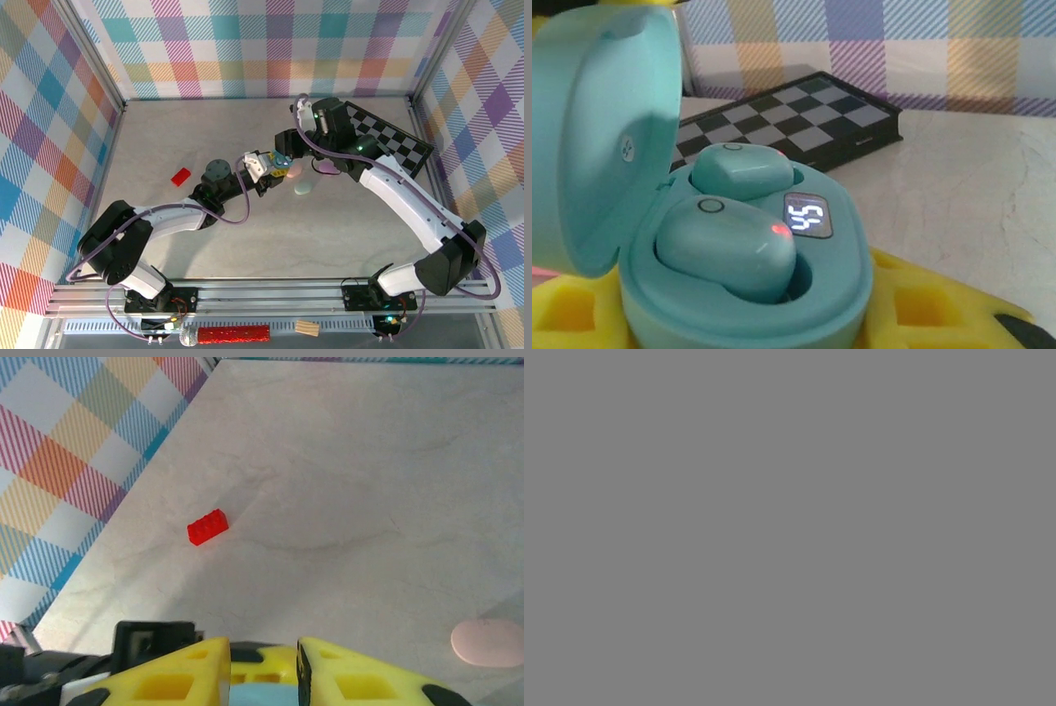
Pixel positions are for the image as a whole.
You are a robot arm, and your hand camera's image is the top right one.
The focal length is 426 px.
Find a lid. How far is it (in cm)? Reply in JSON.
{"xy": [580, 154], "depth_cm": 6.1}
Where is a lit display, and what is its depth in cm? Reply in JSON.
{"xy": [808, 215], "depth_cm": 7.5}
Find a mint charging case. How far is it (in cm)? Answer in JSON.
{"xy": [731, 310], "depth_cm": 5.2}
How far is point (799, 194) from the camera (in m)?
0.082
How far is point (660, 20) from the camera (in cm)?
8.4
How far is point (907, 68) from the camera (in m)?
0.648
